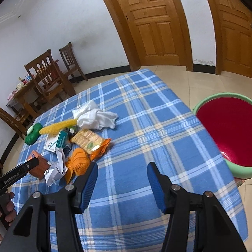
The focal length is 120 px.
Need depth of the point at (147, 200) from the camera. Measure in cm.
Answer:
approximately 13.3 cm
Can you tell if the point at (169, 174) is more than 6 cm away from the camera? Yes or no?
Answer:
yes
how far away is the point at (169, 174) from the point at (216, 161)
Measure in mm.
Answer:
approximately 77 mm
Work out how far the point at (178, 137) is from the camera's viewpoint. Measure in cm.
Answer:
approximately 18.4 cm
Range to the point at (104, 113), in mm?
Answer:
approximately 225 mm
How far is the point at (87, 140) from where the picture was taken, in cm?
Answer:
approximately 21.4 cm
